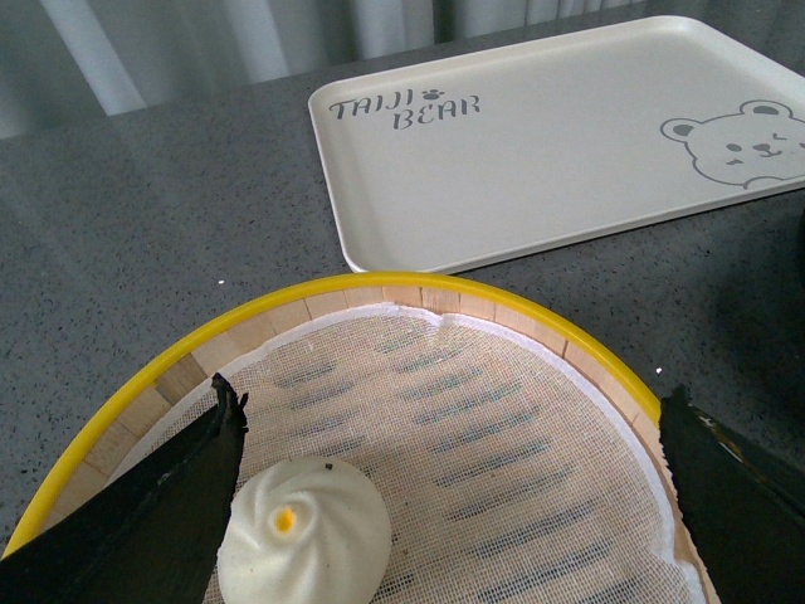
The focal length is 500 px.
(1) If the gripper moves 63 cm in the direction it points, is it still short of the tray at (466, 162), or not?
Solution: no
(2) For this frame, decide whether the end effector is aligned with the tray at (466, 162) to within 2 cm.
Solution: no
